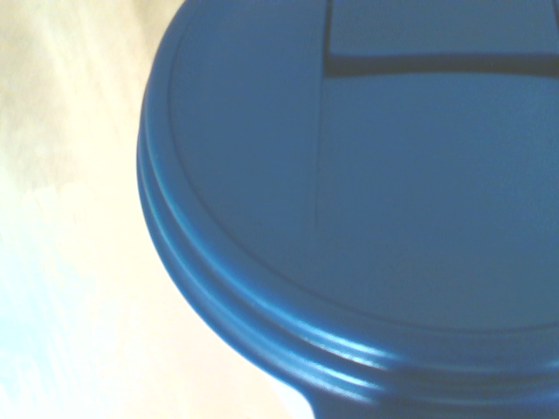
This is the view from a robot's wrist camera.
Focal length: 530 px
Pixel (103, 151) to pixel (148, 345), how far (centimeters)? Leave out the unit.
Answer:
15
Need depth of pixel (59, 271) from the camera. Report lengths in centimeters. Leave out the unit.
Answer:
36
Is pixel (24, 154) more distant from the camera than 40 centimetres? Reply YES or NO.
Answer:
NO
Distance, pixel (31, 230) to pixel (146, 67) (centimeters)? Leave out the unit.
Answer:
13
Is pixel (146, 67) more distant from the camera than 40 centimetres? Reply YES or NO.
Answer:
NO
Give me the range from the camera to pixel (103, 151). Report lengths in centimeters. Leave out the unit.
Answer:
34
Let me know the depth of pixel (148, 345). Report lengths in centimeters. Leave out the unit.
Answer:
40
